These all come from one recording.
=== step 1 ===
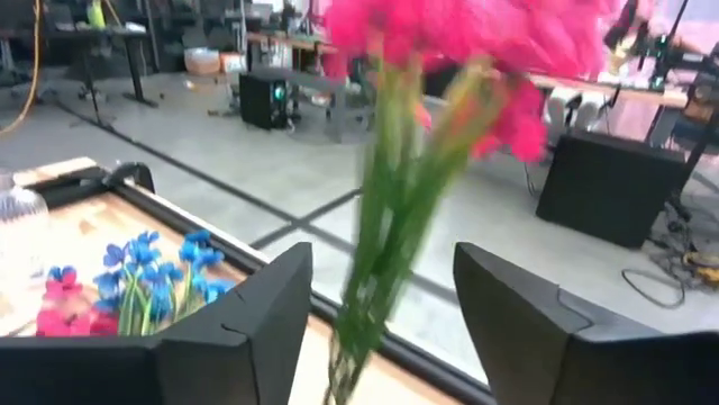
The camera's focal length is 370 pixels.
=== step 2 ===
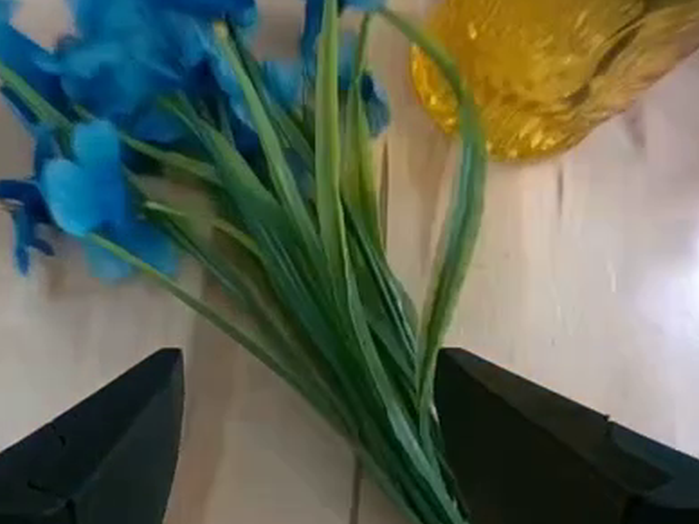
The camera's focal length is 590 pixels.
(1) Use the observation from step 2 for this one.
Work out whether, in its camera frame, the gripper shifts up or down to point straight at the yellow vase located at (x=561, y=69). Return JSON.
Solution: {"estimate": "up"}
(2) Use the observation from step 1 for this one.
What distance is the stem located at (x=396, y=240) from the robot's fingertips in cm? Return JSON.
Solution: {"estimate_cm": 1.7}
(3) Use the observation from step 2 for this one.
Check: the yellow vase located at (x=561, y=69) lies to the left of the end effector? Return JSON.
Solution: {"estimate": false}
